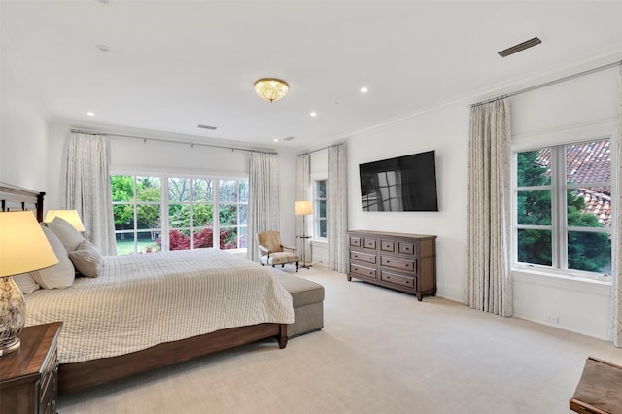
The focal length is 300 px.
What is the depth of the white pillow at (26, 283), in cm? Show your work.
Endpoints: (20, 274), (32, 292)
True span ≈ 15.6 cm
Span in pixels = sqrt((32 - 20)^2 + (292 - 274)^2) = 22 px
Depth = focal length * true span / span in pixels = 300 * 15.6 / 22 = 212.7 cm
